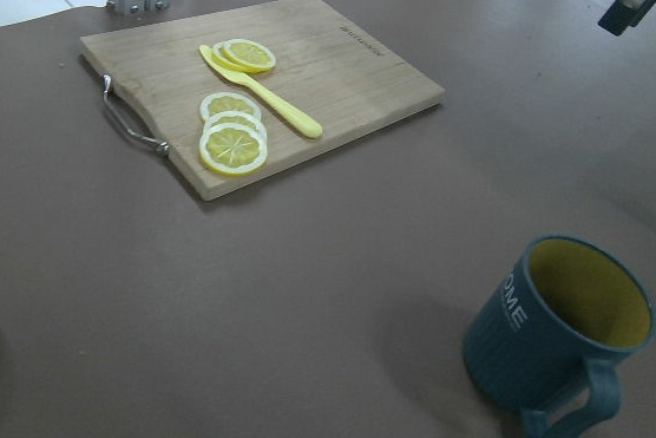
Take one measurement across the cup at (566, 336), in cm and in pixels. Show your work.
Actual size ≈ 11.8 cm
Endpoints: (512, 411), (620, 263)
Size in pixels = sqrt((620 - 512)^2 + (411 - 263)^2) = 183 px
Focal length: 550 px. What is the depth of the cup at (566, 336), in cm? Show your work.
Distance from the camera = focal length * actual size / size in pixels = 550 * 11.8 / 183 = 35.5 cm
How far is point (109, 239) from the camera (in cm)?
40.2
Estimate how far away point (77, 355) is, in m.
0.334
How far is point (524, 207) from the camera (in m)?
0.528
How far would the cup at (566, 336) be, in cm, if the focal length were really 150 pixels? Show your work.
Distance from the camera = focal length * actual size / size in pixels = 150 * 11.8 / 183 = 9.7 cm
